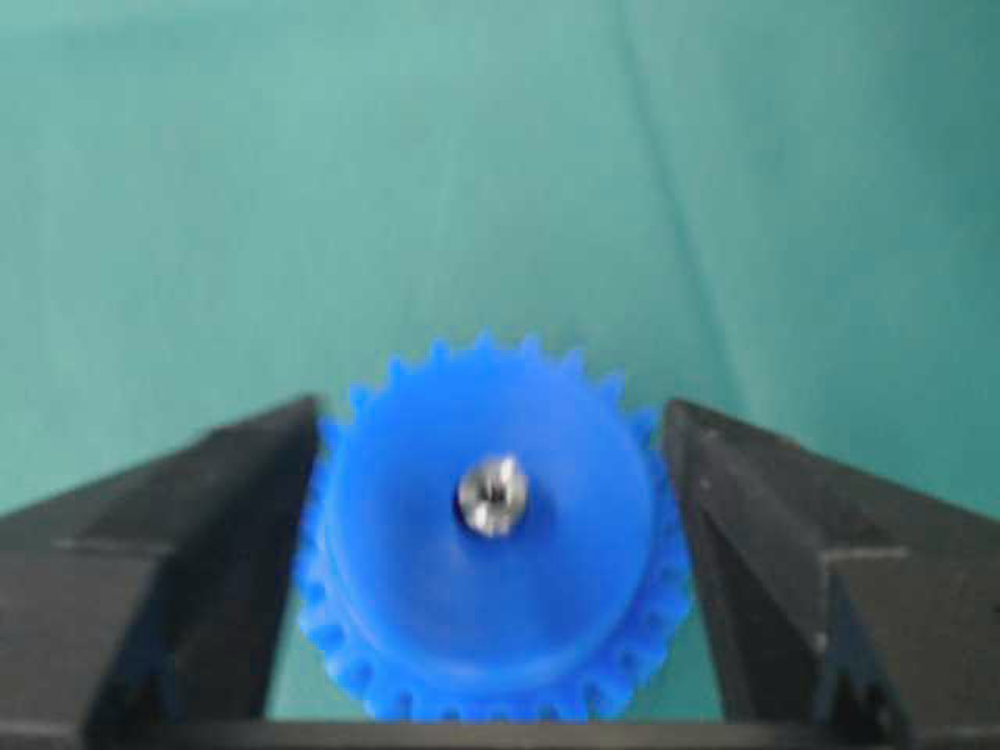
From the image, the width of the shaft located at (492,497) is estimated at 1.2 cm.
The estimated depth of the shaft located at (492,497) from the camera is 17.7 cm.
